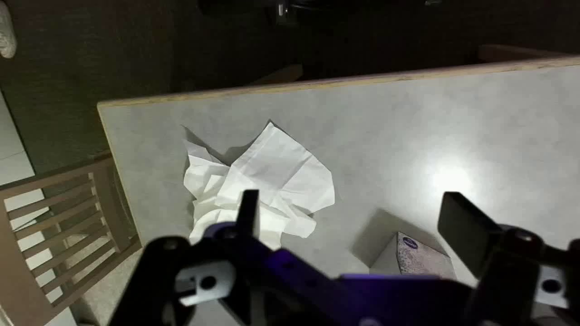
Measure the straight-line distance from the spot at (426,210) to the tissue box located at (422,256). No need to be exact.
Around 84mm, point to point.
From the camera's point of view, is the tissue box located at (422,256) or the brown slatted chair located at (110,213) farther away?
the brown slatted chair
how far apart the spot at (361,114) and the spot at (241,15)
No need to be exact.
Just about 953mm.
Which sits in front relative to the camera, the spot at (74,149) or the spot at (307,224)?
It's the spot at (307,224).
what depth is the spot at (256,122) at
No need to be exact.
That's 636mm.
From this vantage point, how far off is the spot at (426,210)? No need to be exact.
Maybe 618mm.
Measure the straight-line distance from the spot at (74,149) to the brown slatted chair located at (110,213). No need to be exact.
I'd say 868mm.
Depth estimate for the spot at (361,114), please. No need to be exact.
Roughly 581mm.
